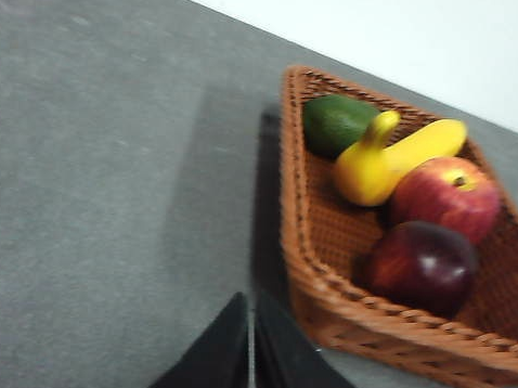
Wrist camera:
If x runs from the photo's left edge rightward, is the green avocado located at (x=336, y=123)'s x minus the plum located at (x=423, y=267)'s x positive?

no

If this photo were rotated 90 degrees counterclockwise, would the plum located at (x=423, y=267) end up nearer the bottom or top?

top

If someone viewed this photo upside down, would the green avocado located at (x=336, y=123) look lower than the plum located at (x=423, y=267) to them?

yes

